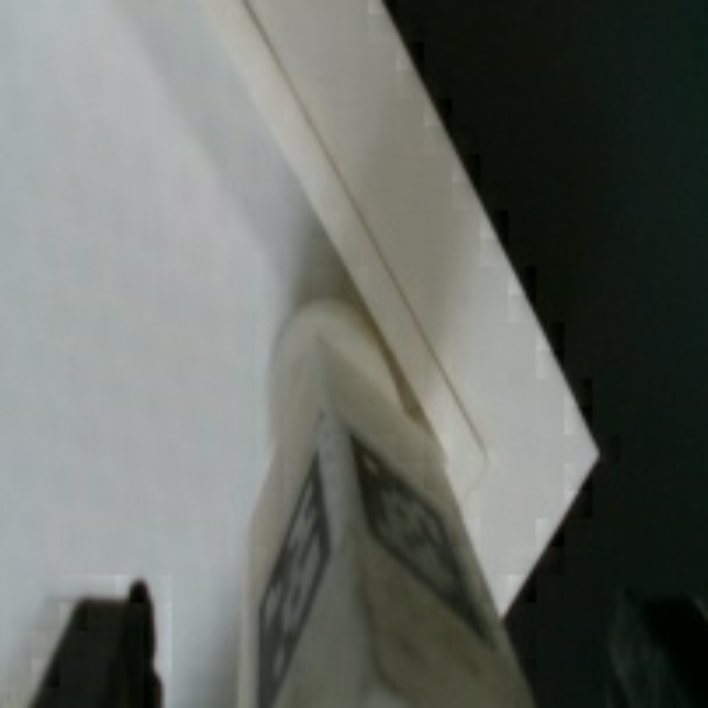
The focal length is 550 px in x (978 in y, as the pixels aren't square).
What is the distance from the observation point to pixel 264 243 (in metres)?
0.15

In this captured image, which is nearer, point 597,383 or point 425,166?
point 425,166

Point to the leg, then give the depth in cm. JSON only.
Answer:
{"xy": [376, 538], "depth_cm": 7.7}

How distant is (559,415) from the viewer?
0.14 metres

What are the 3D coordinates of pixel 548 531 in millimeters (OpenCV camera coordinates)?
(48, 25, 139)

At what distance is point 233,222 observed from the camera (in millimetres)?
145

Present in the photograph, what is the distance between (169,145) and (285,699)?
9.4 cm

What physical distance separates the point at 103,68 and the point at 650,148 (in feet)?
0.48

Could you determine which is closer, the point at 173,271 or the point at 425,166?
the point at 425,166

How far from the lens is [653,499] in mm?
174

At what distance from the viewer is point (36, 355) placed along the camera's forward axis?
0.471 feet

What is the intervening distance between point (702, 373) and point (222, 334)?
0.14m

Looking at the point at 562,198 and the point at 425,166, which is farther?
the point at 562,198

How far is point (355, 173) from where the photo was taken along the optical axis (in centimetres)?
12.1

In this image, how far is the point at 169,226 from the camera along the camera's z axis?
0.14 meters

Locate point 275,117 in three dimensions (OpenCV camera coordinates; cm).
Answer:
(-1.7, -2.8, 11.7)

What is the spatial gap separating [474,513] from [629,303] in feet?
0.22

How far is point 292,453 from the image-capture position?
10.6cm
